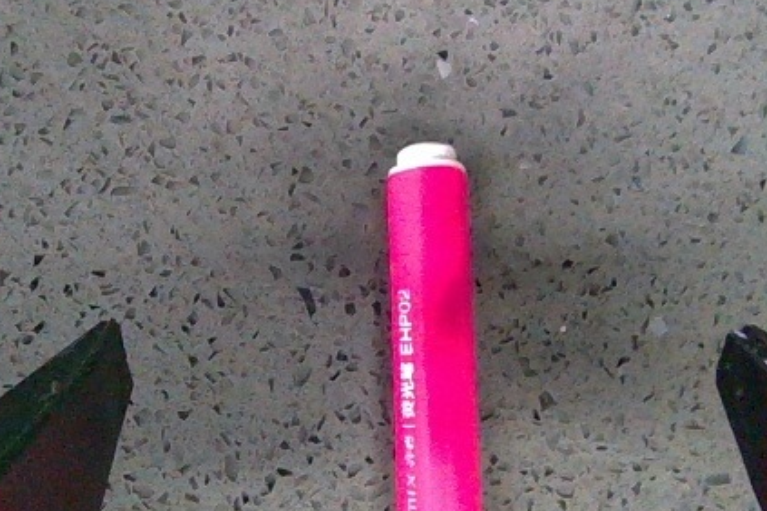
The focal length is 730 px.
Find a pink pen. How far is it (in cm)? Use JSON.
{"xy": [432, 299], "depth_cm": 12.7}
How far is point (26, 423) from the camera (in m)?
0.076
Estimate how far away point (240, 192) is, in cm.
14.1
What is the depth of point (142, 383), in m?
0.131
